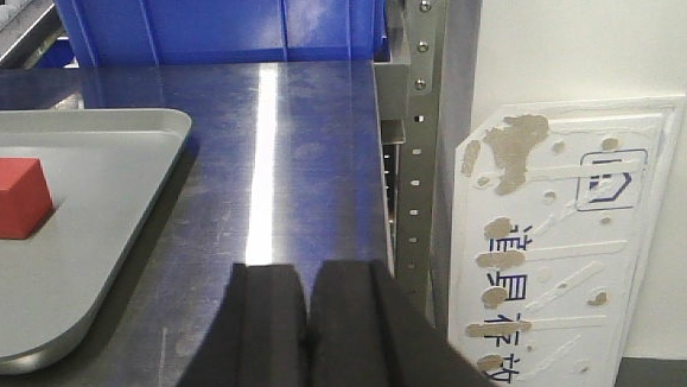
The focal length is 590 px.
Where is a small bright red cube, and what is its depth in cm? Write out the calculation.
Pixel: (2, 196)
Opposite edges: (1, 157), (1, 239)
Span in pixels = 239 − 157 = 82 px
Actual span ≈ 4.9 cm
Depth = focal length × actual span ÷ span in pixels = 590 × 4.9 ÷ 82 = 35.3 cm
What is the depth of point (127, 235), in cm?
33.0
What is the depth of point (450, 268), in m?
0.945
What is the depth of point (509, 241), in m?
0.919
